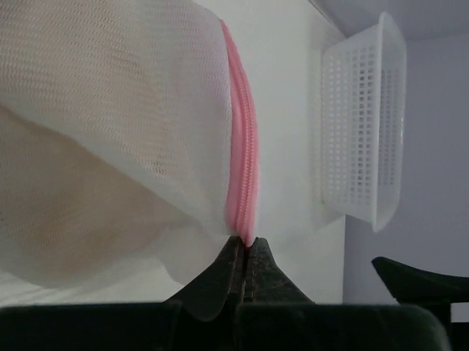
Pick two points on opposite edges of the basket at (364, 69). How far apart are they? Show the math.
Actual span: about 29.3 cm
Edge pixels: (362, 219), (365, 30)
Span in the image = sqrt((365 - 362)^2 + (219 - 30)^2) = 189 px
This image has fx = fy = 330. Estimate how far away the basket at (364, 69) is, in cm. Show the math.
Distance = focal length * actual span / span in the image = 330 * 29.3 / 189 = 51.2 cm
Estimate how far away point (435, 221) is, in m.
0.706
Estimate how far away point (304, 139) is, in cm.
52.2
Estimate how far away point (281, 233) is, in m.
0.478
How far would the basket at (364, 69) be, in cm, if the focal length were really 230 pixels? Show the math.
Distance = focal length * actual span / span in the image = 230 * 29.3 / 189 = 35.7 cm
